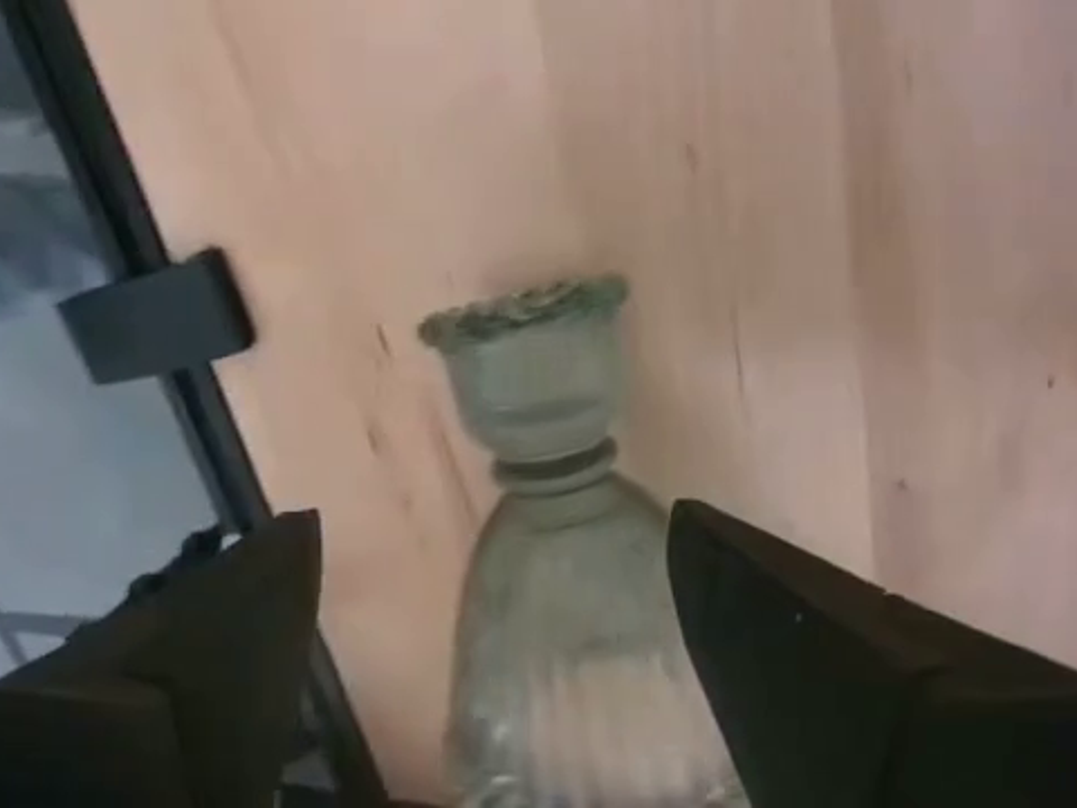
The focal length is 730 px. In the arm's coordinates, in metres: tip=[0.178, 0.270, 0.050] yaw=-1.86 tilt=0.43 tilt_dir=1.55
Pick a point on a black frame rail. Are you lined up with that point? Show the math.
Black frame rail: pixel (111, 162)
Spot straight below the gripper: (550, 454)
Error right in the picture ≈ -0.118 m
Error up in the picture ≈ 0.040 m
Picture right, in the arm's axes = (cos(yaw), sin(yaw)) = (cos(-1.86), sin(-1.86)) = (-0.285, -0.958)
Picture up, in the arm's axes = (-sin(yaw), cos(yaw)) = (0.958, -0.285)
Move = error right × picture right + error up × picture up = -0.118 × (-0.285, -0.958) + 0.040 × (0.958, -0.285) = (0.072, 0.102) m
Goal = tip + move = (0.178, 0.270) + (0.072, 0.102) = (0.250, 0.372) m
Distance to move = √(0.072² + 0.102²) = 0.125 m
Lined up (within 0.02 m)? 0.125 ≥ 0.02, so no
